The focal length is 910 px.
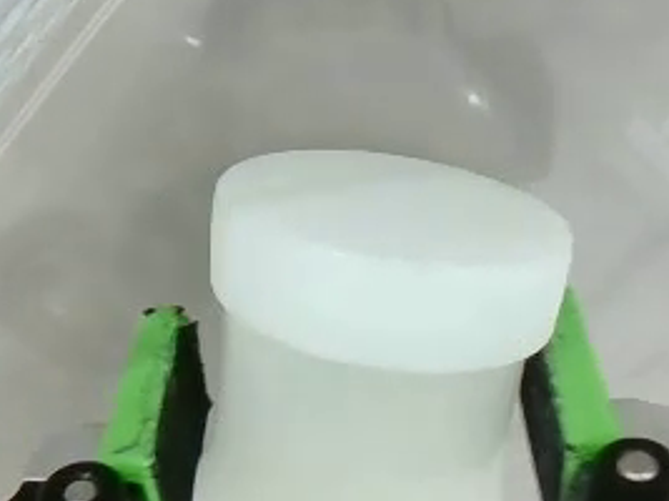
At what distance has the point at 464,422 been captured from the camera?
0.127 meters

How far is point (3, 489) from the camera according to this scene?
19.7 centimetres

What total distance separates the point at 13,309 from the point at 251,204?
0.220 feet

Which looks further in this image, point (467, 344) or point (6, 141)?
point (6, 141)

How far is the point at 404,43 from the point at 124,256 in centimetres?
6.5

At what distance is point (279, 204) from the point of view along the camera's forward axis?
13.2 cm

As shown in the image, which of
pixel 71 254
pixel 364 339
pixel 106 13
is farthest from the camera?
pixel 71 254

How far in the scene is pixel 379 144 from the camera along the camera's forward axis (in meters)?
0.155

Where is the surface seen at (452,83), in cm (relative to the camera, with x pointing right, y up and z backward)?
(2.0, 2.8, -15.0)

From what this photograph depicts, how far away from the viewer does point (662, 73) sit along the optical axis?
0.151 meters

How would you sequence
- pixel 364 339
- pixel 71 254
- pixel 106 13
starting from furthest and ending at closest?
pixel 71 254 > pixel 106 13 > pixel 364 339

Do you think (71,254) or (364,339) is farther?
(71,254)

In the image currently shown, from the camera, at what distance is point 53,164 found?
0.156 m

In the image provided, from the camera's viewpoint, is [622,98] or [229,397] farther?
[622,98]

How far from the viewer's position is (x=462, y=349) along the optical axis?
0.122 meters

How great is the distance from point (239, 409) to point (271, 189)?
0.033 meters

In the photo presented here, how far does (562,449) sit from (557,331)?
0.088 ft

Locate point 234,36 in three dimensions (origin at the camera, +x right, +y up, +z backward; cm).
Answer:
(-1.6, 3.5, -14.4)

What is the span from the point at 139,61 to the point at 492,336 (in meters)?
0.073

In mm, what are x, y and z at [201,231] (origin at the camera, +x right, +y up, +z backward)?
(-24, 3, -164)

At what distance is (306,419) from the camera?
0.125 m

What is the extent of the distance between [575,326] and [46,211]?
0.310ft

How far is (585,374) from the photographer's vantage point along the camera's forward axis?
0.417 ft
